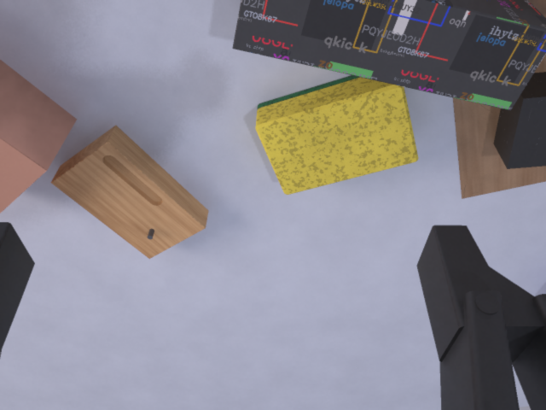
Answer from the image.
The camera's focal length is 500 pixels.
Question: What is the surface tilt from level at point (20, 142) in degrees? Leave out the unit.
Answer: 90

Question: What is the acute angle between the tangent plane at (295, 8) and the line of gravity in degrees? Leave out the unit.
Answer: 90

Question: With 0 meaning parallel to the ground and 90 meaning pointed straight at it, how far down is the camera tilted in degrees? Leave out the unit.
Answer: 48

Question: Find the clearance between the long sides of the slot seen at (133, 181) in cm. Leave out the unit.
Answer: 1

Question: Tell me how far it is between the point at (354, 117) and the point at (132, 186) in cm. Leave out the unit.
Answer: 19

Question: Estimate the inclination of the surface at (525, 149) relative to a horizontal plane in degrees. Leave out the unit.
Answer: 0

